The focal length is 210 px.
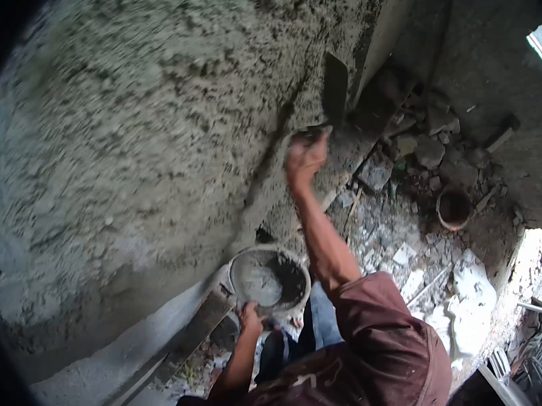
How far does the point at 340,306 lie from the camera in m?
0.303

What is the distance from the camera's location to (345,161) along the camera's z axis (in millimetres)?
1008

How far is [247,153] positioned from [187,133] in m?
0.173

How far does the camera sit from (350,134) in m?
1.011

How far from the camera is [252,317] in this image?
50.7cm

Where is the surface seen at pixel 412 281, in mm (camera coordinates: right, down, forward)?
(920, 523, 1073)

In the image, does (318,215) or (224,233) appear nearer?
(318,215)

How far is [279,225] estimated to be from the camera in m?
1.083

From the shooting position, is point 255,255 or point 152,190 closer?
point 152,190

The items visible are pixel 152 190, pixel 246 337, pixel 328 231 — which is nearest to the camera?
pixel 152 190

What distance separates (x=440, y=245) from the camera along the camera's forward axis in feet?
3.334

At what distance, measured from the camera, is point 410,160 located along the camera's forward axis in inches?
42.02

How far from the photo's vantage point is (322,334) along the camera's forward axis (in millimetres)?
545

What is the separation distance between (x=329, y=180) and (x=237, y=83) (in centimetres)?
87.4

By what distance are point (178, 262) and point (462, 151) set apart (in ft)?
4.984

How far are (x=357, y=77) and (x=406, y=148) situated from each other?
2.034 ft

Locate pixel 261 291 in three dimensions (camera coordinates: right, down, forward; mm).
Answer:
(-44, 341, 756)

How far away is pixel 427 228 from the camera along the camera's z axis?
104.2 cm

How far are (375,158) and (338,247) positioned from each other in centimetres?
87.6

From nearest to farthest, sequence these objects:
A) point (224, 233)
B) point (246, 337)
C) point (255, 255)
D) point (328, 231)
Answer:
point (328, 231), point (246, 337), point (224, 233), point (255, 255)

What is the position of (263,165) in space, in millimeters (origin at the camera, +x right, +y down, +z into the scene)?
(-18, -92, 504)

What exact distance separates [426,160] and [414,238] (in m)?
0.499

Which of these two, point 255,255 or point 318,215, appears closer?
point 318,215
